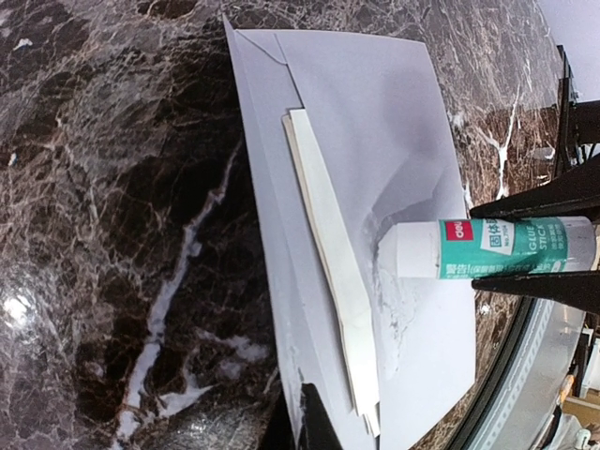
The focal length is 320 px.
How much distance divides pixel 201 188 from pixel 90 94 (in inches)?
1.75

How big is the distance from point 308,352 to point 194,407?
0.149 ft

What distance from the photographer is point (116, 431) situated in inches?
3.11

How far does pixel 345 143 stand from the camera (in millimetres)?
118

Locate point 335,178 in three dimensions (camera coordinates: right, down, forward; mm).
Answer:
(16, -17, 115)

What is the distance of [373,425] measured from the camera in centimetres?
13.4

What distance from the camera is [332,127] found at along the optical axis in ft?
0.38

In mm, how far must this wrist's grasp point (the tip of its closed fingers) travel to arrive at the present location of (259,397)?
21

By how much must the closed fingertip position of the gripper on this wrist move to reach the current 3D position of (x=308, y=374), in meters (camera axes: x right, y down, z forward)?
(0.004, 0.001, 0.019)

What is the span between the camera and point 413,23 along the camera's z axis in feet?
0.47

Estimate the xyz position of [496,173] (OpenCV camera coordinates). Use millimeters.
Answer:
(140, -36, 189)

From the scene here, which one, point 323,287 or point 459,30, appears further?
point 459,30

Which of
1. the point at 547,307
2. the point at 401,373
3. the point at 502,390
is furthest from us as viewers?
the point at 547,307

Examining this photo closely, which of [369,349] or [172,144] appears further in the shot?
[369,349]

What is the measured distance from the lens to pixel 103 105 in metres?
0.08

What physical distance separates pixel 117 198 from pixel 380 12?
5.58 inches

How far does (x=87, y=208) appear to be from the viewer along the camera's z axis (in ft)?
0.25

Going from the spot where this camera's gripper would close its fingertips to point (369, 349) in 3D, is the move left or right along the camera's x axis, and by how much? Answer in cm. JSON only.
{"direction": "right", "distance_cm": 3.0}

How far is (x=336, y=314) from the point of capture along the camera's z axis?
11.8cm

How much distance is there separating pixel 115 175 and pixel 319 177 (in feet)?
0.22

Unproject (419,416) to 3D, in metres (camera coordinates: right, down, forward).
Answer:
(0.074, 0.111, 0.155)

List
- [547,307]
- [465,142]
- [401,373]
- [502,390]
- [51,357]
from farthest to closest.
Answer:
[547,307]
[502,390]
[465,142]
[401,373]
[51,357]

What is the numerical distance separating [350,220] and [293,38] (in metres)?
0.07

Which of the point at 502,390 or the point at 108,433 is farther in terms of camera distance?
the point at 502,390

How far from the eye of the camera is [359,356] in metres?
0.12

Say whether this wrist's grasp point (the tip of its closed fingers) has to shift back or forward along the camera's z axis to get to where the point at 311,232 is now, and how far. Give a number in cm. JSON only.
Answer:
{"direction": "forward", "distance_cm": 1.9}

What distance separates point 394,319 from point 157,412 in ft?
0.34
